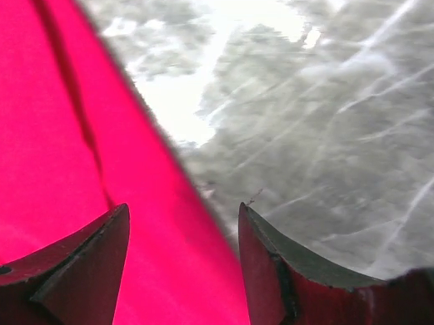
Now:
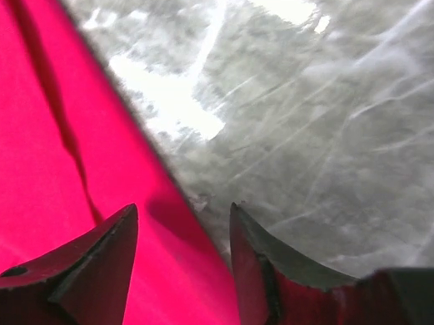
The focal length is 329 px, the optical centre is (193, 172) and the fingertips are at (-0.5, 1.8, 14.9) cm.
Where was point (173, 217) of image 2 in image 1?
[182, 204]
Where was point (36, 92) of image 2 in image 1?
[58, 91]
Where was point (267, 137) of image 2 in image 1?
[268, 130]
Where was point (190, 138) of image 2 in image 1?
[199, 132]
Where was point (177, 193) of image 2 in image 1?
[187, 181]
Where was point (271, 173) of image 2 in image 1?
[272, 161]
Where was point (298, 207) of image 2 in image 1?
[295, 191]
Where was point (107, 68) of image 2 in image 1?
[124, 70]
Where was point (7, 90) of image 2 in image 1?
[30, 90]
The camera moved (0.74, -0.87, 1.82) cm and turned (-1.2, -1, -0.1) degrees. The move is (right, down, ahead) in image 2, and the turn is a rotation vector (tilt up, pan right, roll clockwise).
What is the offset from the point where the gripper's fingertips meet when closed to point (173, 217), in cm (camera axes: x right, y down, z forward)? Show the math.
Match in image 1: (182, 204)
Lens distortion: small
Without the rotation = (182, 204) rotated by (1.2, 1, 0.1) degrees = (188, 197)
Parallax in y = 197 - 217 = -20 px
Pixels from centre = 197 - 172 = 25 px
Depth = (focal length * move down - pixels from centre * move ahead) / parallax = (329 * (-0.87) - 25 * 1.82) / (-20) = (-286.23 - 45.5) / (-20) = -331.73 / (-20) = 16.6 cm
Right of the camera = (x - centre x) * depth / focal length = (173 - 193) * 16.6 / 329 = -1.0 cm
Down from the camera = (y - centre y) * depth / focal length = (217 - 172) * 16.6 / 329 = 2.3 cm
Offset = (right, down, depth) - fingertips = (-1.0, 2.3, 16.6) - (-0.5, 1.8, 14.9) = (-0.5, 0.5, 1.7) cm
Is that point where the fingertips would close? maybe
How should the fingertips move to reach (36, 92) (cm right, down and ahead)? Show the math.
Match in image 1: (58, 91)
Lens distortion: small
Without the rotation = (58, 91) rotated by (1.2, 1, 0.1) degrees = (64, 84)
Parallax in x = 64 - 36 = 28 px
Pixels from centre = 64 - 193 = -129 px
Depth = (focal length * move right - pixels from centre * move ahead) / parallax = (329 * 0.74 - (-129) * 1.82) / 28 = (243.46 - (-234.78)) / 28 = 478.24 / 28 = 17.1 cm
Right of the camera = (x - centre x) * depth / focal length = (36 - 193) * 17.1 / 329 = -8.2 cm
Down from the camera = (y - centre y) * depth / focal length = (92 - 172) * 17.1 / 329 = -4.2 cm
Offset = (right, down, depth) - fingertips = (-8.2, -4.2, 17.1) - (-0.5, 1.8, 14.9) = (-7.7, -6.0, 2.2) cm
Is that point where the fingertips would close? no
